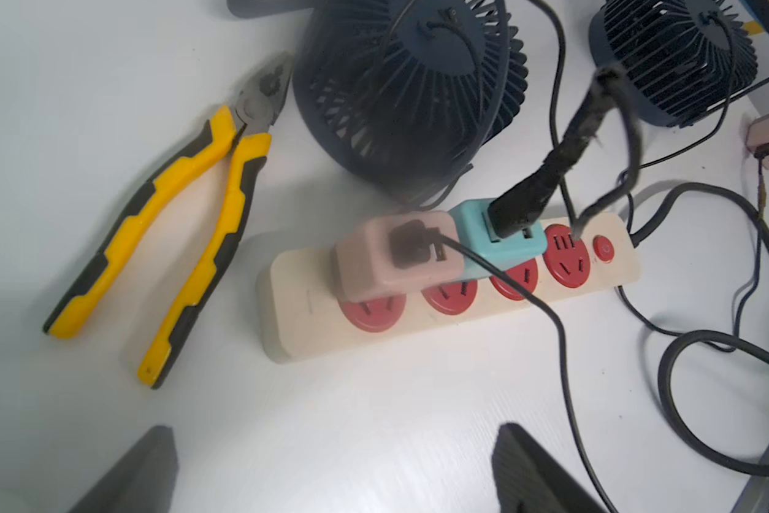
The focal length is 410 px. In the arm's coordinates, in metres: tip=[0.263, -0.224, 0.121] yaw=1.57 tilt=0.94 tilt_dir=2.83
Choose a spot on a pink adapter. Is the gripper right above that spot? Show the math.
Pink adapter: pixel (389, 261)
Spot straight below the gripper: (242, 419)
Gap right in the picture ≈ 0.034 m
Gap up in the picture ≈ 0.051 m
Picture right, in the arm's axes = (cos(yaw), sin(yaw)) = (cos(1.57), sin(1.57)) = (0.001, 1.000)
Picture up, in the arm's axes = (-sin(yaw), cos(yaw)) = (-1.000, 0.001)
Move = gap right × picture right + gap up × picture up = 0.034 × (0.001, 1.000) + 0.051 × (-1.000, 0.001) = (-0.051, 0.034) m
Target = tip + move = (0.263, -0.224) + (-0.051, 0.034) = (0.212, -0.190) m
Length of the move = √((-0.051)² + 0.034²) = 0.061 m
Lined up (within 0.02 m)? 0.061 ≥ 0.02, so no
